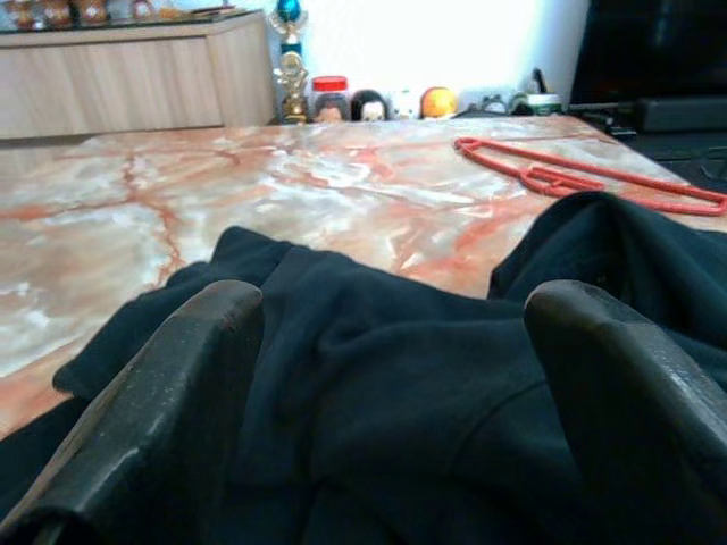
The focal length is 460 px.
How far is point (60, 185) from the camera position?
1.989 ft

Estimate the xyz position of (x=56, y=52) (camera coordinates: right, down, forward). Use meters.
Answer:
(-0.535, -0.381, 0.785)

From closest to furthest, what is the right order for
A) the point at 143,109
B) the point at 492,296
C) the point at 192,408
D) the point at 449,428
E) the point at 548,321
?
the point at 192,408, the point at 548,321, the point at 449,428, the point at 492,296, the point at 143,109

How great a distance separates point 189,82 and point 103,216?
0.41 metres

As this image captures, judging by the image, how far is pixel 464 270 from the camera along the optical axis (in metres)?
0.35

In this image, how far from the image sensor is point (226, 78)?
0.83 m

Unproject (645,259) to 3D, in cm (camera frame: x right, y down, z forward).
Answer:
(12.2, -0.6, 19.9)

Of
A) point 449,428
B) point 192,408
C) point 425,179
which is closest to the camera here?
point 192,408

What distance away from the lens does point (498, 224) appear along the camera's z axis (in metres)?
0.42

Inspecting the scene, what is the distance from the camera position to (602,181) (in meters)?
0.51

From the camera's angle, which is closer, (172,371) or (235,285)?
(172,371)

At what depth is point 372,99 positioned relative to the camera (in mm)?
1283

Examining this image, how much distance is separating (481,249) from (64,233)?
0.42m

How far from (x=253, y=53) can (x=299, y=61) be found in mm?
199

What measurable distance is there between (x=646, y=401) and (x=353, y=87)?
1.37m

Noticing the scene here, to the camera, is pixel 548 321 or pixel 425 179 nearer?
pixel 548 321

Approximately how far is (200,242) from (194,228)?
34 mm

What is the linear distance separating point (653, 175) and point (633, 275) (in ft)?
1.33

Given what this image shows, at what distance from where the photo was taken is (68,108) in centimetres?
82.8

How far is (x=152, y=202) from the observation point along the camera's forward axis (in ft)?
1.71

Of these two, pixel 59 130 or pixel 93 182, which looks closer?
pixel 93 182

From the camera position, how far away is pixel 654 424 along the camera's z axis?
2.47 inches

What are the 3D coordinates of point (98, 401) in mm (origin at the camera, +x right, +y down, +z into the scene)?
(-36, 17, 61)
